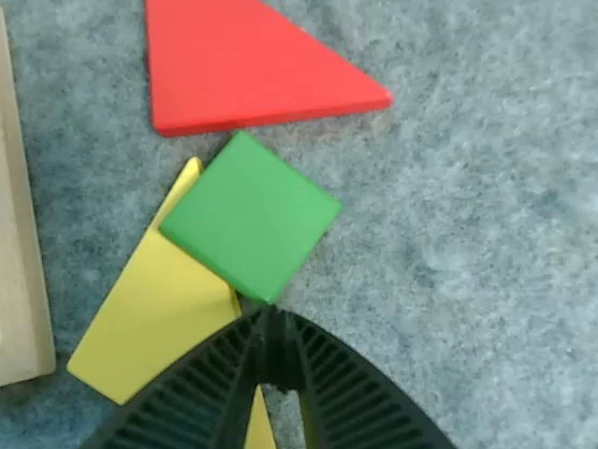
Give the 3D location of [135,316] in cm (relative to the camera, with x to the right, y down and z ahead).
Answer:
(-4.4, 2.5, 13.2)

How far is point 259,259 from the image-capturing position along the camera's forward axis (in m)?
0.127

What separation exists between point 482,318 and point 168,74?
11.3 centimetres

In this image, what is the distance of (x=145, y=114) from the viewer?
151 mm

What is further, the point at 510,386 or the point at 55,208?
the point at 55,208

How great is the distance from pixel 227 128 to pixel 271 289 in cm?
5.1

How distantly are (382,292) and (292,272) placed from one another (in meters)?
0.026

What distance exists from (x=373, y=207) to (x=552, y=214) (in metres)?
0.048

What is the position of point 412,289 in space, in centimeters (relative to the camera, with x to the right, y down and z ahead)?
(3.1, 1.8, 13.3)

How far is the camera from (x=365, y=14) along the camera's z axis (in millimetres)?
147

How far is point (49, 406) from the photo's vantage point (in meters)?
0.141

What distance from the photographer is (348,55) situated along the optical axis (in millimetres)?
146

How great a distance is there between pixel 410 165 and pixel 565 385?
7.0 centimetres

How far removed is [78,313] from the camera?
144 mm

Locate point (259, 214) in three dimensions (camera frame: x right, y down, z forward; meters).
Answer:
(-0.011, -0.003, 0.129)

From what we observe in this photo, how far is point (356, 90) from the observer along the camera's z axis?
0.448 ft

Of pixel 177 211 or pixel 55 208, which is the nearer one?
pixel 177 211

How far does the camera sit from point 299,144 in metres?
0.143

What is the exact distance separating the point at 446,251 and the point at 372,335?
0.101ft

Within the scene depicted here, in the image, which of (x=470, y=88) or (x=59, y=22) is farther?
(x=59, y=22)

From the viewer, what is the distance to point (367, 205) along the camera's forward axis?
13.7cm
